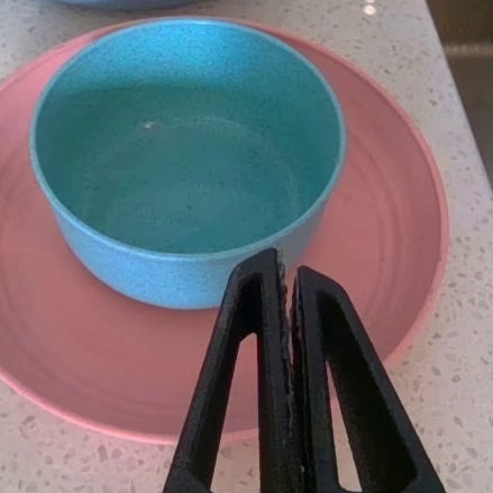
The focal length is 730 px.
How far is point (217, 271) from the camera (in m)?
0.250
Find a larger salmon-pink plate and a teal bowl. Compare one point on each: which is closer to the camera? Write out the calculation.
Larger salmon-pink plate: pixel (96, 352), depth ≈ 28.1 cm
Teal bowl: pixel (190, 138), depth ≈ 31.5 cm
Depths: 28.1 < 31.5
Closer: larger salmon-pink plate
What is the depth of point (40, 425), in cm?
27.7
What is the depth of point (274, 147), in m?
0.304
